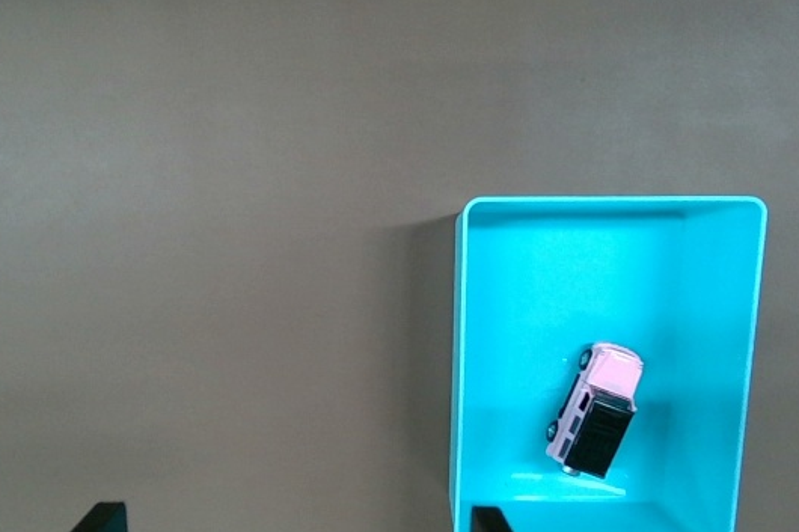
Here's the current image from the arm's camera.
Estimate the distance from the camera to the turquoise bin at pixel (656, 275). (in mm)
557
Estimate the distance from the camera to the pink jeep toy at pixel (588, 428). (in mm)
534
